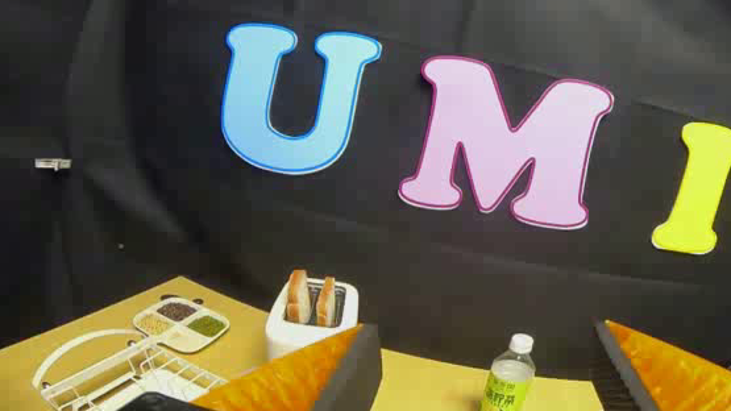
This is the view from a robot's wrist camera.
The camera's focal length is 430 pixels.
how far away is pixel (256, 102) from the camera in this shot
Answer in m. Tell me briefly.
Answer: Depth: 0.829 meters.
What distance is pixel (460, 374) from the camera at, in m? Tell me briefly.
Answer: Estimated at 0.728 meters.
I want the depth gap: how far behind pixel (465, 19) is pixel (456, 347), in m? Tell me briefly.
Answer: 0.154 meters farther.
Pixel (368, 140) and pixel (465, 19): distance, in m? Answer in a sentence.
Answer: I get 0.311 meters.
Range to pixel (519, 140), in m? Answer in a sentence.
Answer: That's 0.719 meters.
Compute the depth of pixel (199, 152) in camera coordinates. Answer in m. Answer in a sentence.
Answer: Pixel (199, 152) sits about 0.896 meters away.
Camera distance of pixel (368, 140), in m? Answer in a sentence.
Answer: I'd estimate 0.791 meters.
